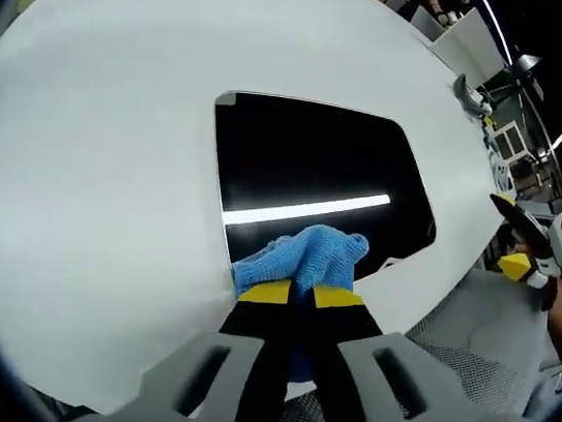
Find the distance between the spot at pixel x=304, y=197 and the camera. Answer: I'd estimate 159 mm.
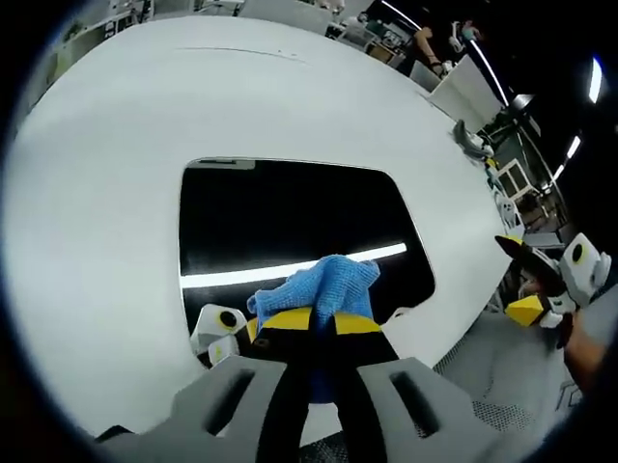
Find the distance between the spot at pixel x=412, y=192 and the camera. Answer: I'd estimate 266 mm.
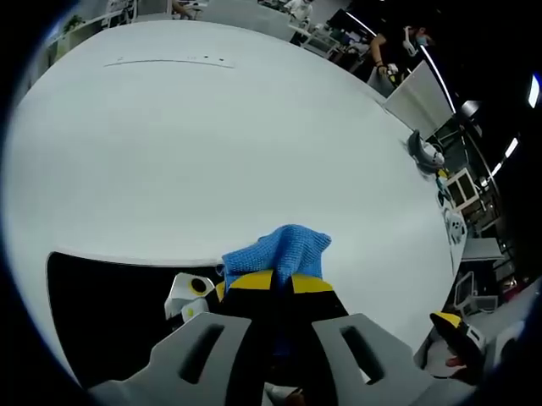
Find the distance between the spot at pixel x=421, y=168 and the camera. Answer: I'd estimate 492 mm.
